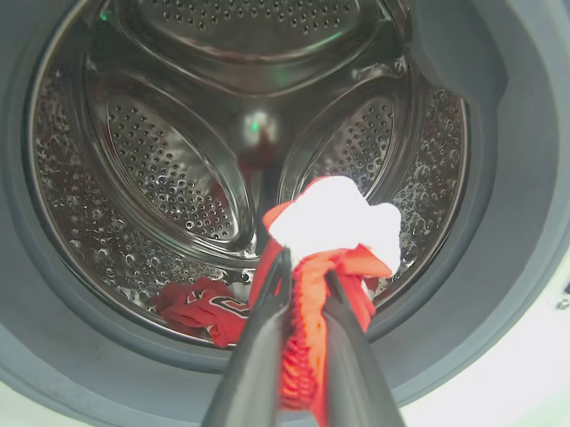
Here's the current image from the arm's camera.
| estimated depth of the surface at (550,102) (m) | 0.100 |
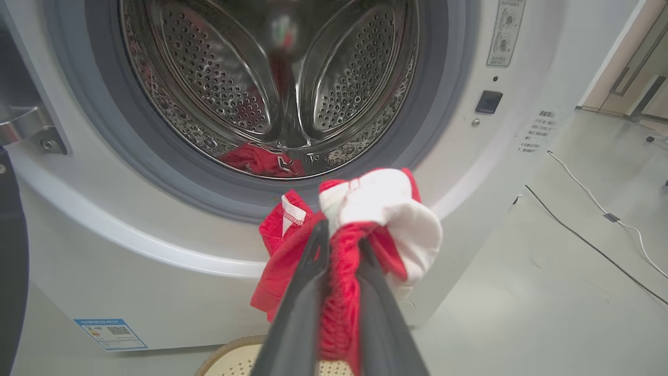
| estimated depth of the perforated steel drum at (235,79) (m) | 0.508 |
